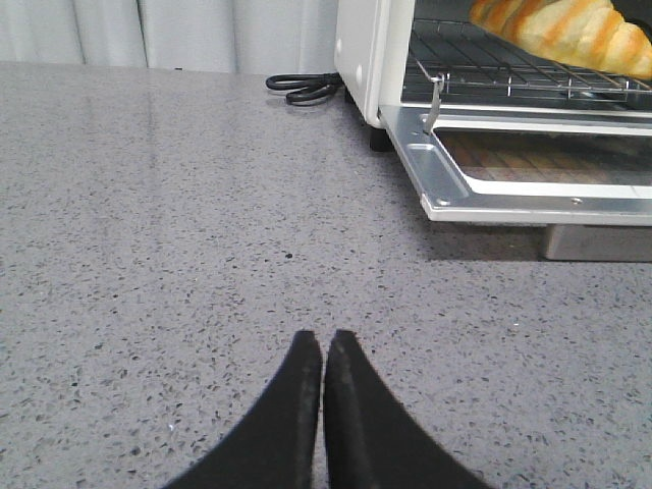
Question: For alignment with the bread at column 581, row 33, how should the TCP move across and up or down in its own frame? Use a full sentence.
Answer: The in-plane displacement from the gripper axis to the bread at column 581, row 33 amounts to 190 millimetres right and 73 millimetres up.

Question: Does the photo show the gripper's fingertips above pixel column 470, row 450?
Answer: Yes.

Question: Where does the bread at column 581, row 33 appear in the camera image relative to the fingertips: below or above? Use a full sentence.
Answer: The bread at column 581, row 33 appears above the fingertips in the camera image.

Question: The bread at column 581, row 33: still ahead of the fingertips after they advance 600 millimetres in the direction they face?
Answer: No.

